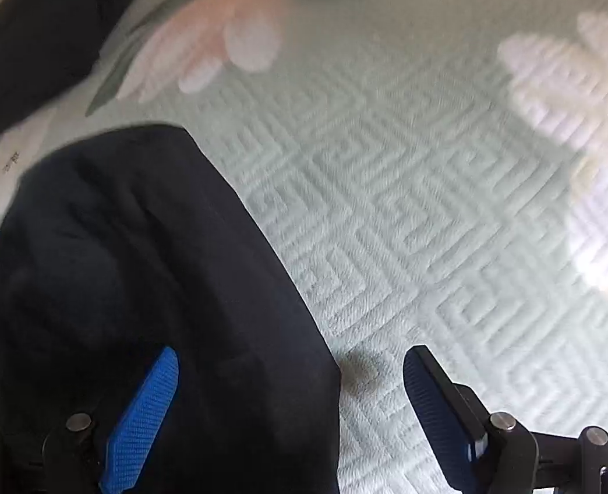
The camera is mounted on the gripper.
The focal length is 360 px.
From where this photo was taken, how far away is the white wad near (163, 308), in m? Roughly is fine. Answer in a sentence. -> This photo doesn't show any white wad.
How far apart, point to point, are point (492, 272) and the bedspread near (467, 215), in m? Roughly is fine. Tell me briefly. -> Around 0.03m, point to point.
